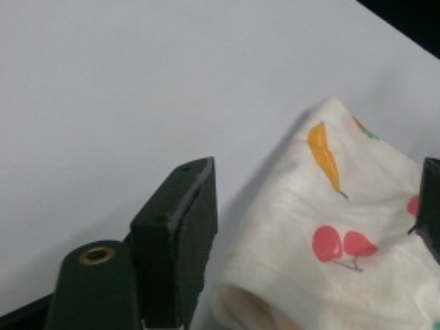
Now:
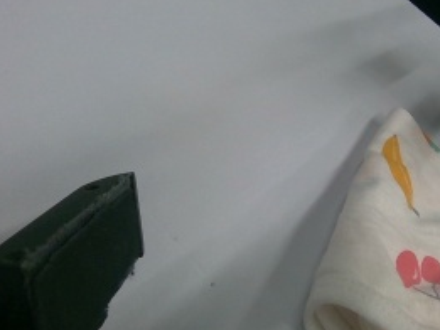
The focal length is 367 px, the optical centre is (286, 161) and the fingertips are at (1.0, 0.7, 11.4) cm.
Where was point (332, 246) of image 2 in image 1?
[239, 230]
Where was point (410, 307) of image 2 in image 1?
[317, 282]
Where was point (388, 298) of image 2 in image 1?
[288, 276]
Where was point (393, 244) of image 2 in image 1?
[308, 222]
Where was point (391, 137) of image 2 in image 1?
[318, 124]
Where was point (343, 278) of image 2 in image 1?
[242, 260]
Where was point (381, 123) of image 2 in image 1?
[311, 112]
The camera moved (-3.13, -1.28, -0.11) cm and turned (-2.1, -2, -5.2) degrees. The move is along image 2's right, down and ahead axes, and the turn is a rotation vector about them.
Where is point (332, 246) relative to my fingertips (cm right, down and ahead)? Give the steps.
Match in image 1: (239, 230)
Lens distortion: small
Without the rotation = (239, 230) rotated by (2.1, 2, 5.2) degrees = (247, 212)
Parallax in x = 247 − 332 = -85 px
Pixels from centre = 247 − 286 = -39 px
Depth = (focal length × move right − pixels from centre × move ahead) ÷ parallax = (367 × (-3.13) − (-39) × (-0.11)) ÷ (-85) = (-1148.71 − 4.29) ÷ (-85) = -1153 ÷ (-85) = 13.6 cm
Right of the camera = (x − centre x) × depth ÷ focal length = (332 − 286) × 13.6 ÷ 367 = 1.7 cm
Down from the camera = (y − centre y) × depth ÷ focal length = (246 − 161) × 13.6 ÷ 367 = 3.1 cm
From the fingertips = (right, down, depth) − fingertips = (1.7, 3.1, 13.6) − (1.0, 0.7, 11.4) = (0.7, 2.4, 2.2) cm
Between the fingers? no
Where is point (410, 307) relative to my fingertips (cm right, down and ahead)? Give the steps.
Match in image 1: (317, 282)
Lens distortion: small
Without the rotation = (317, 282) rotated by (2.1, 2, 5.2) degrees = (319, 270)
Parallax in x = 319 − 410 = -91 px
Pixels from centre = 319 − 286 = 33 px
Depth = (focal length × move right − pixels from centre × move ahead) ÷ parallax = (367 × (-3.13) − 33 × (-0.11)) ÷ (-91) = (-1148.71 − (-3.63)) ÷ (-91) = -1145.08 ÷ (-91) = 12.6 cm
Right of the camera = (x − centre x) × depth ÷ focal length = (410 − 286) × 12.6 ÷ 367 = 4.3 cm
Down from the camera = (y − centre y) × depth ÷ focal length = (307 − 161) × 12.6 ÷ 367 = 5.0 cm
From the fingertips = (right, down, depth) − fingertips = (4.3, 5.0, 12.6) − (1.0, 0.7, 11.4) = (3.3, 4.3, 1.2) cm
Between the fingers? no
